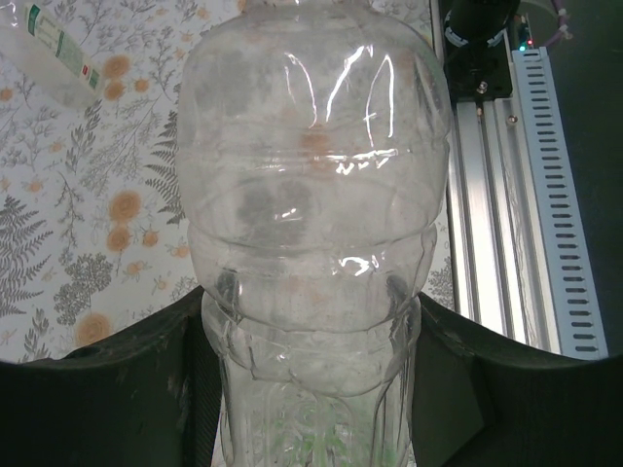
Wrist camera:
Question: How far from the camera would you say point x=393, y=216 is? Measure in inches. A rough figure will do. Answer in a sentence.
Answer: In this image, the depth of point x=393, y=216 is roughly 3 inches.

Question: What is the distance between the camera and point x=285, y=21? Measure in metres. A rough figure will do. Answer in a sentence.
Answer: From where the picture was taken, point x=285, y=21 is about 0.08 metres away.

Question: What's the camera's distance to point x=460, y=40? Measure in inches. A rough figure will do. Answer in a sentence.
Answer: From the lens, point x=460, y=40 is about 18 inches away.

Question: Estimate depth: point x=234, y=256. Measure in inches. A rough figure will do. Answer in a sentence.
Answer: Point x=234, y=256 sits 3 inches from the camera.

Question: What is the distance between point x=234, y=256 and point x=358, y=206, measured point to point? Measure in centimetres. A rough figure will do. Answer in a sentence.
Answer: Measured in 3D, the distance from point x=234, y=256 to point x=358, y=206 is 3 centimetres.

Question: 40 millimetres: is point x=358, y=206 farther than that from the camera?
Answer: Yes.

